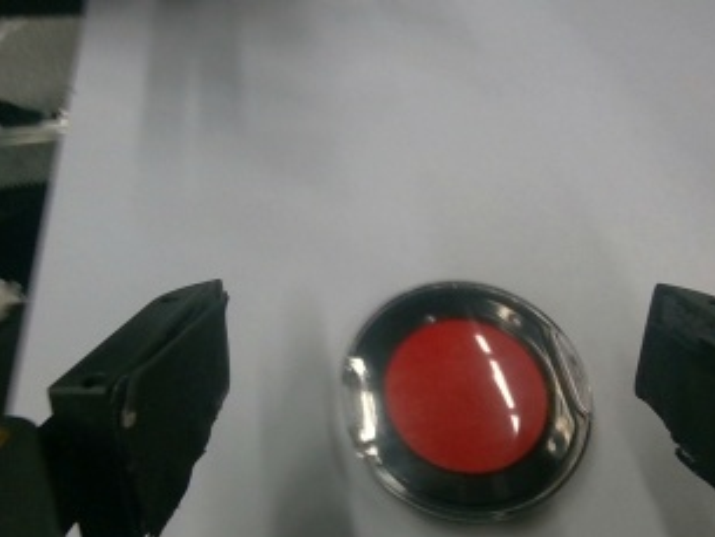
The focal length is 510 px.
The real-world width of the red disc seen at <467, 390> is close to 4 centimetres.
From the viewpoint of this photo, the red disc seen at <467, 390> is 12 centimetres away.
